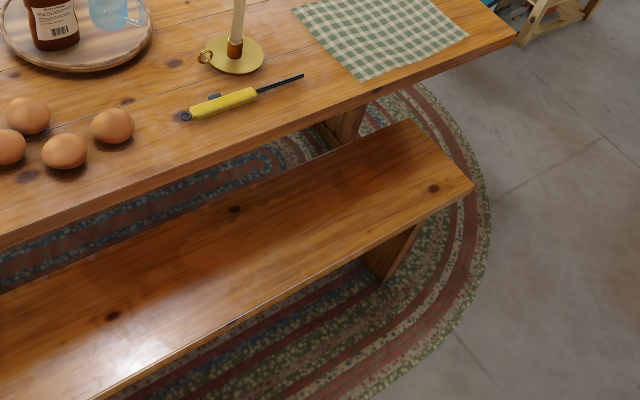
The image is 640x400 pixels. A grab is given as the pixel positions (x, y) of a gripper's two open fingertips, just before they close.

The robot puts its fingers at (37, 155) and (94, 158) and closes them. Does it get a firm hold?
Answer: Yes

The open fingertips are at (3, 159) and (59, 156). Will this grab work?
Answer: No

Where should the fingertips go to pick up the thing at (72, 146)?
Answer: [[36, 163], [94, 153]]

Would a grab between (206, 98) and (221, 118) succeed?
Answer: No

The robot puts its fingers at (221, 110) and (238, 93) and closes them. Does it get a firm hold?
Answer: No

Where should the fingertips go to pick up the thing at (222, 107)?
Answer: [[236, 89], [242, 112]]

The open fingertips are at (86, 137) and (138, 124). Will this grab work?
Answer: Yes

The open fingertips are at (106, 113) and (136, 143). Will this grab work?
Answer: Yes

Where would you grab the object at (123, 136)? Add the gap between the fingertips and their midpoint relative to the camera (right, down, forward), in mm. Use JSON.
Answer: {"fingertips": [[85, 133], [140, 129]], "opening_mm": 90, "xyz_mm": [-356, -118, 1015]}

